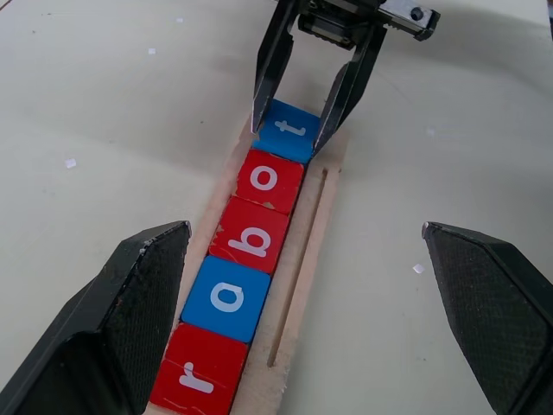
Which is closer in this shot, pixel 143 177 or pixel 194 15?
pixel 143 177

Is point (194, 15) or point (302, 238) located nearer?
point (302, 238)

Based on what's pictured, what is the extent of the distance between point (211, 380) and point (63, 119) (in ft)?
0.492

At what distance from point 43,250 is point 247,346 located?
0.099m

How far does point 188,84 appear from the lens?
20.2 cm

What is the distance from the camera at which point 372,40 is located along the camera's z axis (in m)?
0.170

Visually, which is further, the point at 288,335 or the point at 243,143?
the point at 243,143

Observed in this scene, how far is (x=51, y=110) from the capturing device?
0.583ft

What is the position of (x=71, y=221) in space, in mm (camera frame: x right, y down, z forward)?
(-95, 6, 156)

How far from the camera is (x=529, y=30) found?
0.906 ft

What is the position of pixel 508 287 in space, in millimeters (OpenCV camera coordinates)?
(45, 15, 66)

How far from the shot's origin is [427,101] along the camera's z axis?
22.3 centimetres

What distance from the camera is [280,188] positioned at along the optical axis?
0.170 meters

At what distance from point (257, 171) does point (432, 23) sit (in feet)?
0.346

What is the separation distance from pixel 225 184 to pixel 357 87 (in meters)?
0.082

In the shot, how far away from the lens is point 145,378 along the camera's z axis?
0.072 meters

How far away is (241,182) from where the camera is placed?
169 mm

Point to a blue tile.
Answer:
[225, 299]
